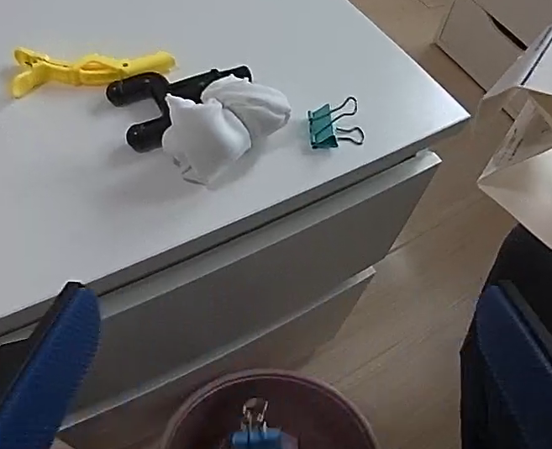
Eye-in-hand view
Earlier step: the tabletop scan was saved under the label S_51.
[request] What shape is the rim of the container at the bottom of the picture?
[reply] The rim is round.
[request] Say the depth of the green binder clip at (330, 123).
[reply] 28.5 cm
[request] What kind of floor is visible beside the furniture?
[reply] The floor looks like light brown wood.
[request] Distance from the yellow clip at (85, 71) to the brown trash bin at (351, 435)?
[reply] 41.3 cm
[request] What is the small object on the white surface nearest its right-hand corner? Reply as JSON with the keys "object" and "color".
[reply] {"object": "binder clip", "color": "teal green"}
[request] What's the camera's distance to the spot at (326, 395)?
[reply] 48.8 cm
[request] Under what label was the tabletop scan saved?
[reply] S_51
